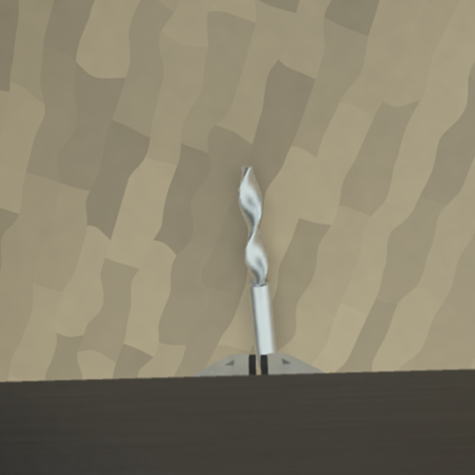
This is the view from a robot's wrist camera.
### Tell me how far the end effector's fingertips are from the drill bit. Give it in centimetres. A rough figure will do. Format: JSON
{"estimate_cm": 7}

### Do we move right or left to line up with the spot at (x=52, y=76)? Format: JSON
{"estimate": "left"}

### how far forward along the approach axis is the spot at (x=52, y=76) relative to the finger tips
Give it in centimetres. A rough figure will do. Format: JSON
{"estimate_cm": 8}

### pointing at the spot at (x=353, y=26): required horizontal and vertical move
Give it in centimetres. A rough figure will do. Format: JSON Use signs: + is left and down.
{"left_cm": -4, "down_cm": -9}

